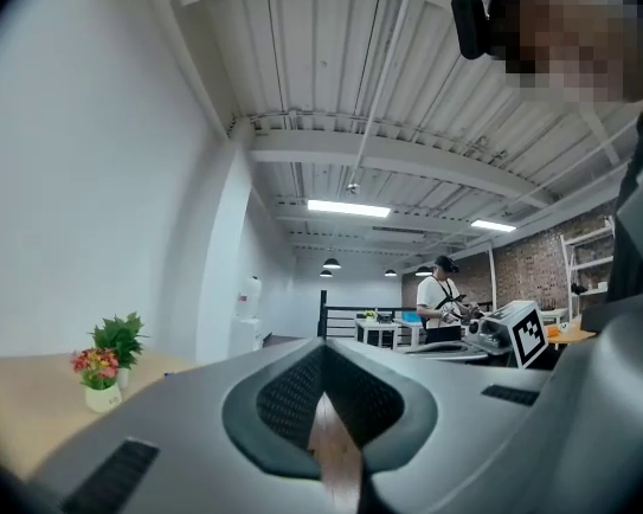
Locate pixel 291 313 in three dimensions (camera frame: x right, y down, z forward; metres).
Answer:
(-0.896, 1.703, 5.250)

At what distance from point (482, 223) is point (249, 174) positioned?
178.18 inches

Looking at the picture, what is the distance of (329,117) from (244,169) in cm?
131.2

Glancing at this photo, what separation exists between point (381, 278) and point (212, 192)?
5.074 m

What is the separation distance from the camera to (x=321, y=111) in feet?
6.240

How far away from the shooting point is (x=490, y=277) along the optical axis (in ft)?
14.260

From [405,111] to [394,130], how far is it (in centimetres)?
32.8

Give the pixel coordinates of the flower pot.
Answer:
[97,373]

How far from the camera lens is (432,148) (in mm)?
2184

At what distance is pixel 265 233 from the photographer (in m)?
4.106

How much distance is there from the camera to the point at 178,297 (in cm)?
134.2

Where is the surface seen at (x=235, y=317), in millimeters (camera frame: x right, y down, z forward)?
(-1097, 779, 2100)

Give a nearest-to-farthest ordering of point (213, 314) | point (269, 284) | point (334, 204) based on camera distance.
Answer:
point (213, 314) → point (334, 204) → point (269, 284)

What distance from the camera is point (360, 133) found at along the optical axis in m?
2.204

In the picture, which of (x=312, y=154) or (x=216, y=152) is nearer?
(x=216, y=152)

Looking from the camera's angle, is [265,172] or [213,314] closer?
[213,314]

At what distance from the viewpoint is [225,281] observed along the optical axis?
180.6cm

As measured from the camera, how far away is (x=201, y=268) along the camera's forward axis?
142.7 cm
